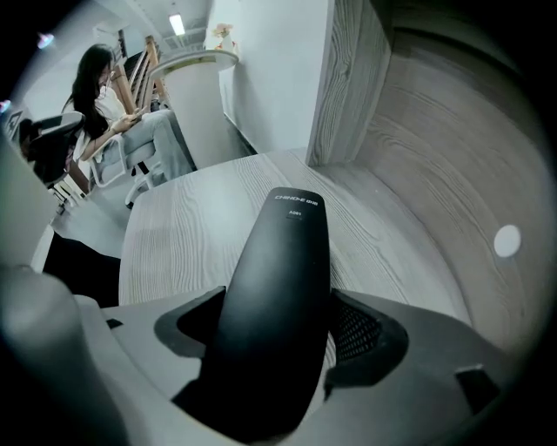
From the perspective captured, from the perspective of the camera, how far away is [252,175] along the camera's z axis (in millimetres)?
200

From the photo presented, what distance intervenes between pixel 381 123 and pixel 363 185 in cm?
12.5

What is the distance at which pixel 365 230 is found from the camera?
0.492ft

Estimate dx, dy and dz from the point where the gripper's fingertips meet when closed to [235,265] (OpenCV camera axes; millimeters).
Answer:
(-34, -12, 16)

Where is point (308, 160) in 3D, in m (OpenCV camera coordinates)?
(0.055, -0.110, 0.214)

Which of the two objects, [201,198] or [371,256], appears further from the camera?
[201,198]

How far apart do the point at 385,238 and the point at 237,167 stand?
0.824 feet

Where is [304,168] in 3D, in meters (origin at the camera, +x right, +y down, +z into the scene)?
(0.047, -0.096, 0.217)

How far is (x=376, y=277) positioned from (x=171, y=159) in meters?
1.07

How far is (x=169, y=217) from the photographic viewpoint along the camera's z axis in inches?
5.96

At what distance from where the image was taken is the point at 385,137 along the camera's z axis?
17.2 centimetres

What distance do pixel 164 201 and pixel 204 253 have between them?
0.12m

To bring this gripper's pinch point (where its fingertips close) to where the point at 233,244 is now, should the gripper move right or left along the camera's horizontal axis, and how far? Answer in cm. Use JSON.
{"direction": "left", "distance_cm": 3.9}

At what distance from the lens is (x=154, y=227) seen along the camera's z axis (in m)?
0.14

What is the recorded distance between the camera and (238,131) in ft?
4.28

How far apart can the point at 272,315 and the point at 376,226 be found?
167 millimetres

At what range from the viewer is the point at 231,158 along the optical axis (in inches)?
34.08

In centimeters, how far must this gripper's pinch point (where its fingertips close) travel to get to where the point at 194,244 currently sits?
9.4

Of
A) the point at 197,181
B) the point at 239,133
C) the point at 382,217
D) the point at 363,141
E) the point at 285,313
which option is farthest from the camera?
the point at 239,133

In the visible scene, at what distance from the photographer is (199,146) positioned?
0.65 metres

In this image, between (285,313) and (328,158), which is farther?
(328,158)

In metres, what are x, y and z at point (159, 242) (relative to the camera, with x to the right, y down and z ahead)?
(-0.145, 0.023, 0.130)

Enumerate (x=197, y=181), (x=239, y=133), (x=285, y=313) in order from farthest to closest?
(x=239, y=133), (x=197, y=181), (x=285, y=313)

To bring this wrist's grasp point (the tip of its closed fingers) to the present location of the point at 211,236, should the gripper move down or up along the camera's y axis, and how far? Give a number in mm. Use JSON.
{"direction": "up", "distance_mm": 39}

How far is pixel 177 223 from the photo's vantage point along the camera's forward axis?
146mm

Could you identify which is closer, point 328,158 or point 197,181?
point 197,181

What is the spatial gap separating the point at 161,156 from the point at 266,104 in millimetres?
715
